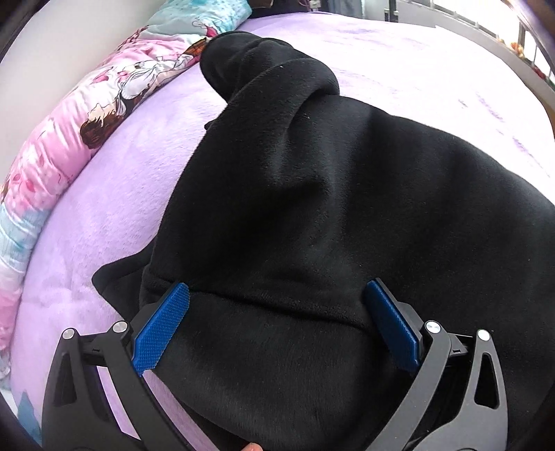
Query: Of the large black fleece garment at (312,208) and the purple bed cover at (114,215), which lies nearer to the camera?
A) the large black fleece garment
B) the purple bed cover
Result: A
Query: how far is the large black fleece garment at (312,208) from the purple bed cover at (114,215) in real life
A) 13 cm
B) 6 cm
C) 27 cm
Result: C
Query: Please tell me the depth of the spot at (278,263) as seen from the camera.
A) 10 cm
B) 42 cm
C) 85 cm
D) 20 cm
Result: A
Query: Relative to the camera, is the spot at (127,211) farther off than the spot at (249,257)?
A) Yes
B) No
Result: A
